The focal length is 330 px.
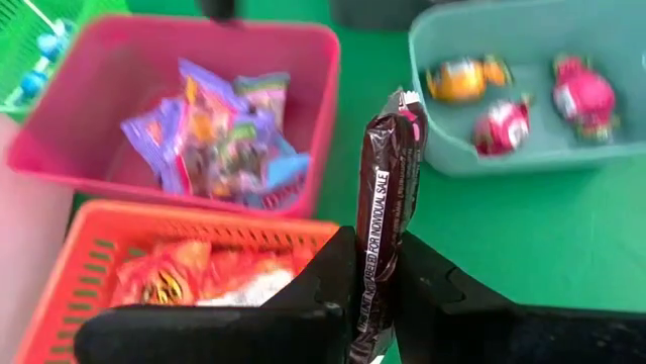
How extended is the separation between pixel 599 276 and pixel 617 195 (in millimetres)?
58

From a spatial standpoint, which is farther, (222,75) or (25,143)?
(222,75)

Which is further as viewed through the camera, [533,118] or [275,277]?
[533,118]

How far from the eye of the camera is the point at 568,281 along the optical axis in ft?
0.645

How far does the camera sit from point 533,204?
0.217m

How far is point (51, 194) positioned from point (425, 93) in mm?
282

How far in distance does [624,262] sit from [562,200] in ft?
0.156

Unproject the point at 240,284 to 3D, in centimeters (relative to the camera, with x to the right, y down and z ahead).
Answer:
(-4.7, 5.5, 18.2)

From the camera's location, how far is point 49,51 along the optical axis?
0.951ft

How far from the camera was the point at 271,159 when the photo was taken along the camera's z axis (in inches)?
8.09

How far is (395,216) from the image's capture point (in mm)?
81

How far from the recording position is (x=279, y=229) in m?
0.168

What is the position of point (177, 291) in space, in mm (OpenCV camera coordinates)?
(-84, 60, 183)

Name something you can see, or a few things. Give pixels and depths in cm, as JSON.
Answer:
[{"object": "orange basket", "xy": [121, 273], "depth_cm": 18.4}, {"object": "dark brown candy bar", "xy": [384, 212], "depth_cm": 8.0}]

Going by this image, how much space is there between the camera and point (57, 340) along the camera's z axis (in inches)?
6.53

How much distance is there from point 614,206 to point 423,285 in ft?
0.725

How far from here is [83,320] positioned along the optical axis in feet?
0.583
